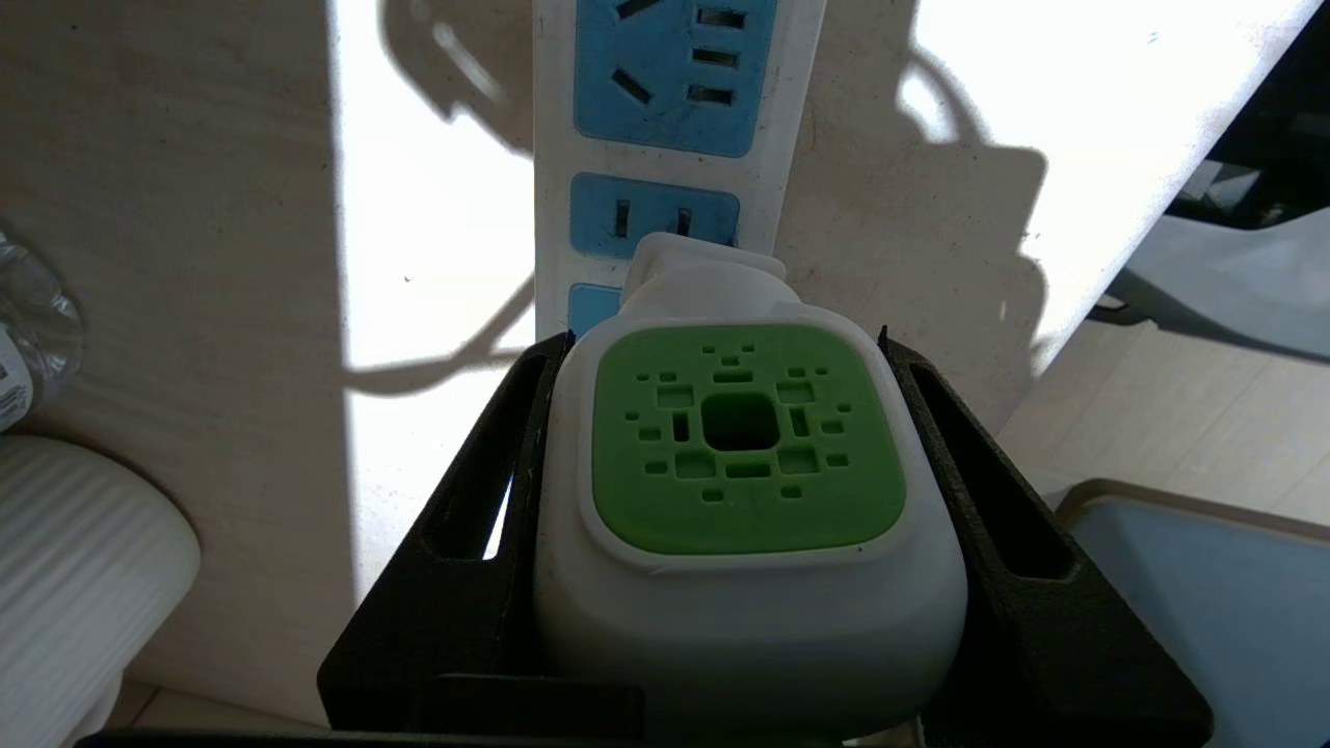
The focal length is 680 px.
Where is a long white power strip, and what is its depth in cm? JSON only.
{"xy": [666, 136], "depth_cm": 14.0}
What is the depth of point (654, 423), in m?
0.082
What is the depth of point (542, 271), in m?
0.160
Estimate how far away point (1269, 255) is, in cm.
62.3
